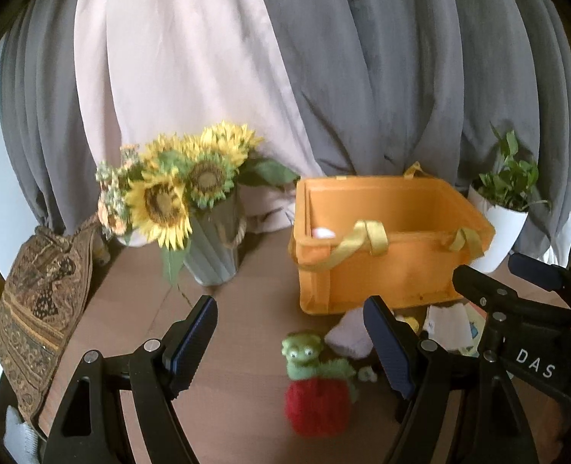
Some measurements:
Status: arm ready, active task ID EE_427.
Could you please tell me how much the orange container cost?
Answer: I'm sorry, but its price can't be told from the photo.
Give me the depth of the red knitted ball at 315,393.
Answer: Around 19 centimetres
Now find how far the spot at 270,342 is from the spot at 416,157.
Answer: Around 42 centimetres
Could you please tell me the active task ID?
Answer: EE_427
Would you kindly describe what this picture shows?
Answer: A brown tabletop in front of curtains holds a vase of sunflowers, an orange container, a potted plant and several small soft-looking items, with black gripper parts in the foreground.
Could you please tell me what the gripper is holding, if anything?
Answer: Nothing that I can see.
